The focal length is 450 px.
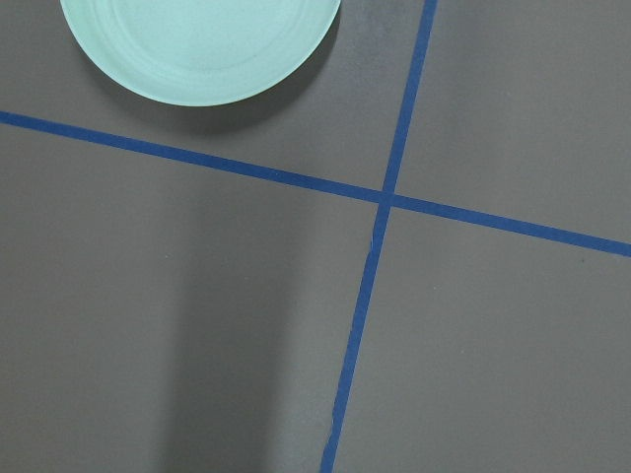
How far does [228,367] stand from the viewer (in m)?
0.377

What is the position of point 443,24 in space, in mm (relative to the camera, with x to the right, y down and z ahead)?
(105, -173, 373)

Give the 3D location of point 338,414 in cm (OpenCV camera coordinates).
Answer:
(1.9, 14.8, 37.3)

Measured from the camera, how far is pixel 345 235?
374mm

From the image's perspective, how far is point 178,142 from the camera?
380mm

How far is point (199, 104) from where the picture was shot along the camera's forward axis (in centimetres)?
34.8

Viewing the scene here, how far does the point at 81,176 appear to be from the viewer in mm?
383

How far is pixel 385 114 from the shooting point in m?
0.374

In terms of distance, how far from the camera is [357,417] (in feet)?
1.223

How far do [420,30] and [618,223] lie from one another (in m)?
0.225

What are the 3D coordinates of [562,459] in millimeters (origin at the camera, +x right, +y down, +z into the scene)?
(199, 182, 366)

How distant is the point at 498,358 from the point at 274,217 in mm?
215

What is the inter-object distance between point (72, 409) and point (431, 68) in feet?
1.354

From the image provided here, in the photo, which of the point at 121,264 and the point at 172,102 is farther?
the point at 121,264

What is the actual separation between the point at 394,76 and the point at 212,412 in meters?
0.316

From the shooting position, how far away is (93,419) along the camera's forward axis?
381 mm

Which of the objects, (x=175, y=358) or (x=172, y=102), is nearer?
(x=172, y=102)

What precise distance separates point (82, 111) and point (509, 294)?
0.386 m

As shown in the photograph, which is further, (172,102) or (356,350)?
(356,350)

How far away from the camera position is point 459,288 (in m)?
0.370

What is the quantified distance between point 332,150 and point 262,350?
0.175 meters
